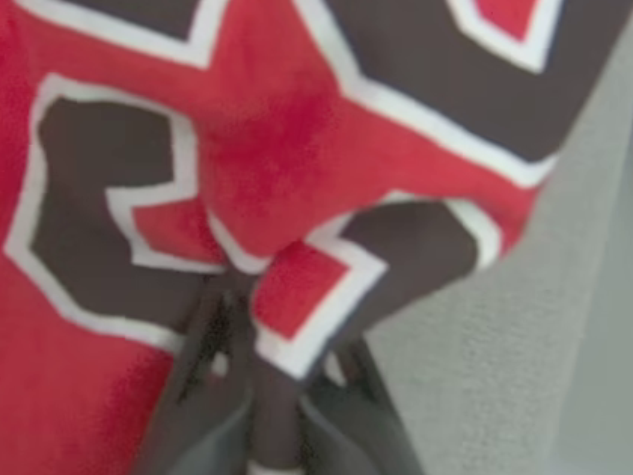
1. Pick the farther one: the spot at pixel (508, 382) or the spot at pixel (627, 272).
Probably the spot at pixel (627, 272).
2. Which is nearest the camera out of the spot at pixel (630, 326) and the spot at pixel (448, 389)?
The spot at pixel (448, 389) is the nearer one.
3. At what distance from the camera does the spot at pixel (624, 284) appear?
Maybe 90.6cm.
